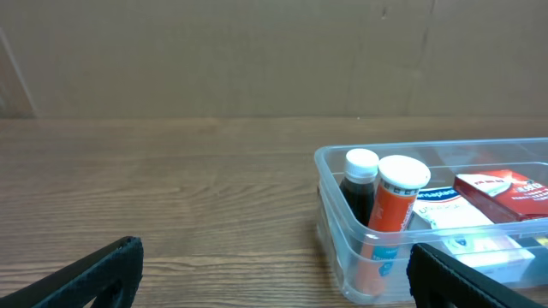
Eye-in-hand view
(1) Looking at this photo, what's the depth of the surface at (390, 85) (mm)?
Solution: Maybe 615mm.
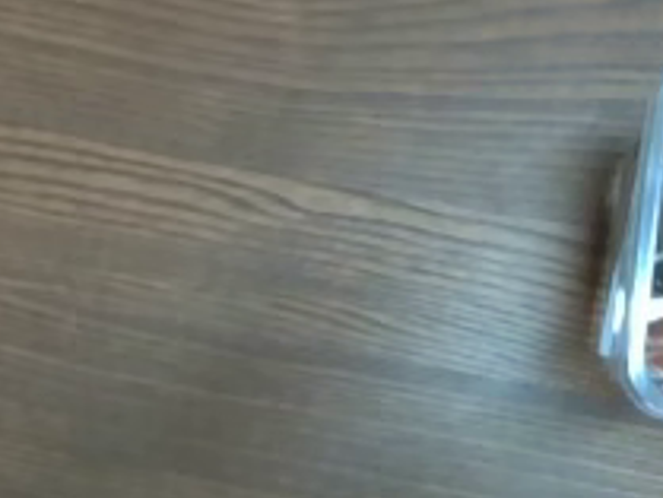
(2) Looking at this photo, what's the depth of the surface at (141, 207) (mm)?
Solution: Maybe 469mm.
